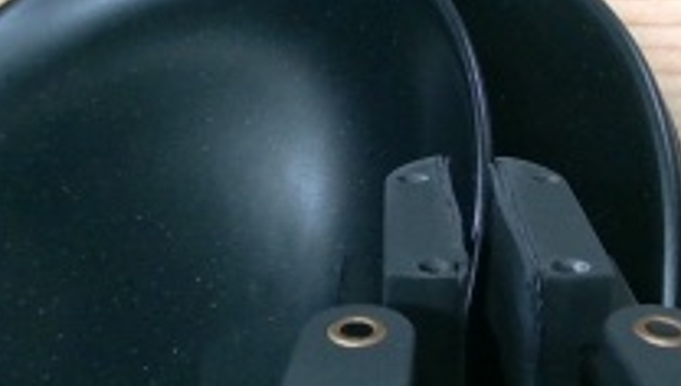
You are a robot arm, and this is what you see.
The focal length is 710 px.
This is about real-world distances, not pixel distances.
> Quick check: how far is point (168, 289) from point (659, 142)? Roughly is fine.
about 5 inches
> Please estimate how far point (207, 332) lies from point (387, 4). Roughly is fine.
about 3 inches
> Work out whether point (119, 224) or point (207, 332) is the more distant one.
point (119, 224)
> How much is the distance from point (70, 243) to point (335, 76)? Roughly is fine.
about 3 inches
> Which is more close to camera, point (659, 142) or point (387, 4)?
point (659, 142)
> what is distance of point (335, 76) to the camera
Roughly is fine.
about 7 inches
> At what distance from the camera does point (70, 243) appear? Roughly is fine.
about 8 inches
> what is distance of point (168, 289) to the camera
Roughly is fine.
about 7 inches
